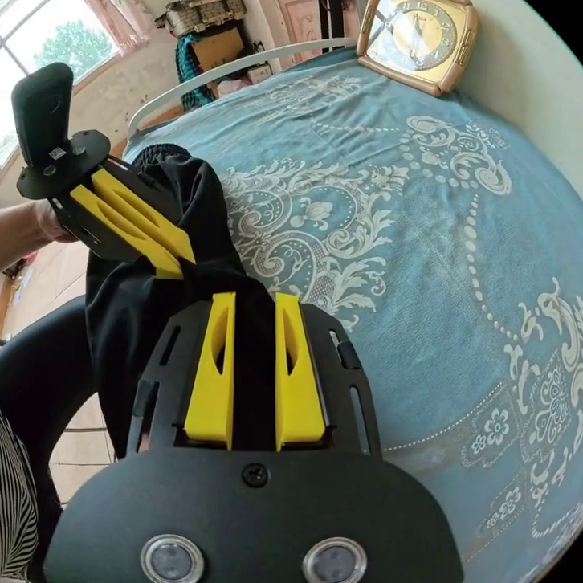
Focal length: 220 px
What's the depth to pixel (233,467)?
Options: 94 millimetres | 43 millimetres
43 millimetres
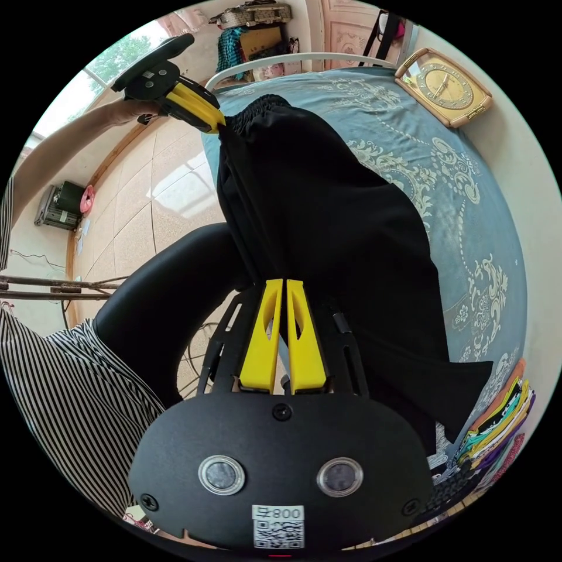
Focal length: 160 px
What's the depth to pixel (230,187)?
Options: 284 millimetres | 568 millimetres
284 millimetres
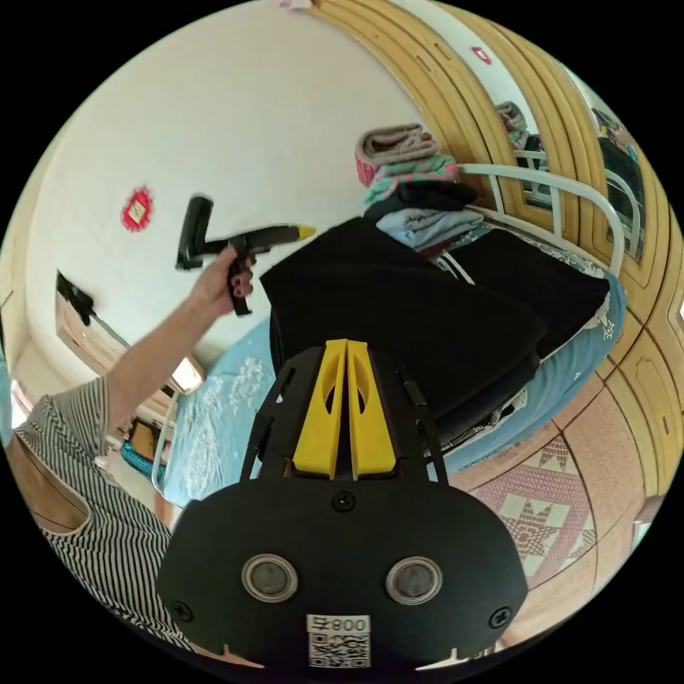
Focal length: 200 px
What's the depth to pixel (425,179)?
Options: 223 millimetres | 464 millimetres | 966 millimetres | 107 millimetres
464 millimetres
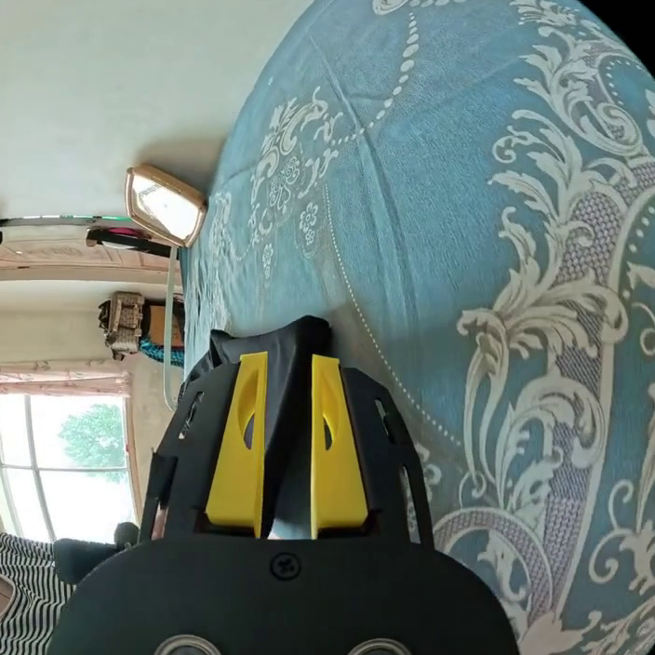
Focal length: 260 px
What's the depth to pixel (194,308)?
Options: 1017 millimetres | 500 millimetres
1017 millimetres
